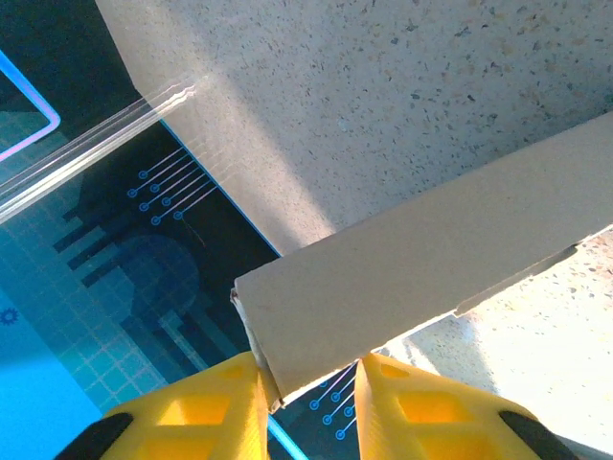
Input: the spot at (503, 87) further from lens than the spot at (240, 152)
Output: nope
Input: the spot at (522, 221) further from lens than the spot at (389, 145)
Output: nope
Input: the spot at (50, 441) further from lens than the spot at (421, 148)
Output: yep
Input: Is the spot at (24, 246) less than 140 centimetres away from where the picture was taken?
Output: yep
